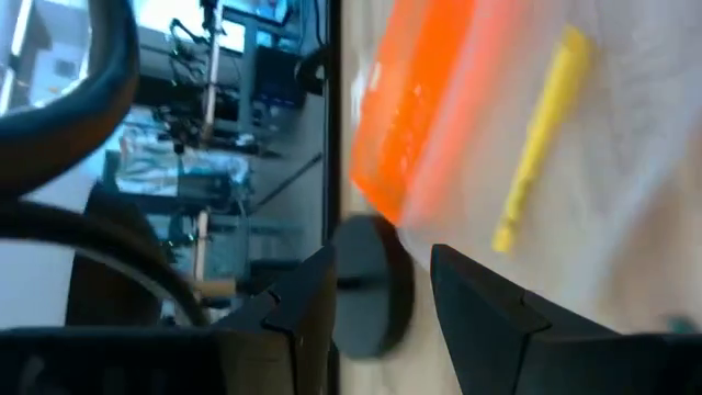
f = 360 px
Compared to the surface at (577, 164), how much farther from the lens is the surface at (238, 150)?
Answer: 313 centimetres
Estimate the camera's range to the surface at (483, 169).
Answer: 26 centimetres
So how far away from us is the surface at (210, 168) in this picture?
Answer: 326 centimetres
